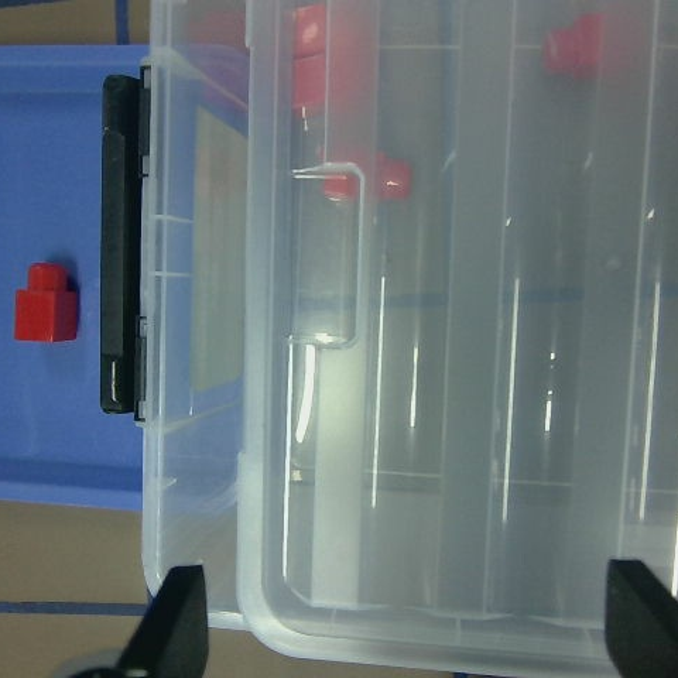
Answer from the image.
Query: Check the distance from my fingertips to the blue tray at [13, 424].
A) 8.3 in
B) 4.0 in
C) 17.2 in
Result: C)
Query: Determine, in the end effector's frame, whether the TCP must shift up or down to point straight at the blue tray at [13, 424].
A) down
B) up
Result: A)
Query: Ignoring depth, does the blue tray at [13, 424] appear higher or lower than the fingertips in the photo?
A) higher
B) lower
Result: A)
